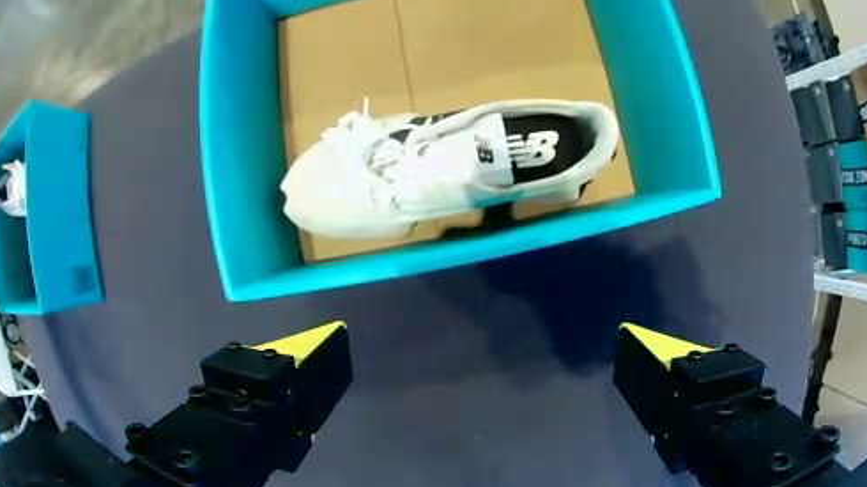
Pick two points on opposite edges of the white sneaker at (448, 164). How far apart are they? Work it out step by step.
Actual span ≈ 7.9 cm
Edge pixels: (447, 114), (451, 220)
Span in the image = sqrt((451 - 447)^2 + (220 - 114)^2) = 106 px
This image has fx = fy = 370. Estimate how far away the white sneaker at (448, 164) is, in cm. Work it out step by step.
Distance = focal length * actual span / span in the image = 370 * 7.9 / 106 = 27.6 cm
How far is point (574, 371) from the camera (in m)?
0.37
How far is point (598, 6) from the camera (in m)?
0.35
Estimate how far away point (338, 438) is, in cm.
34.9
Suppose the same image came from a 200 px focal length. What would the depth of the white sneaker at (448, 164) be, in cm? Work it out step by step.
Distance = focal length * actual span / span in the image = 200 * 7.9 / 106 = 14.9 cm
